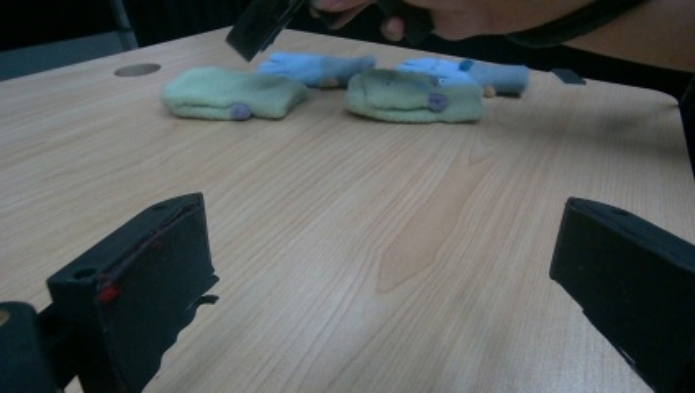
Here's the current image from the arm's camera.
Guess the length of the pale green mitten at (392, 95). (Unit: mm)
111 mm
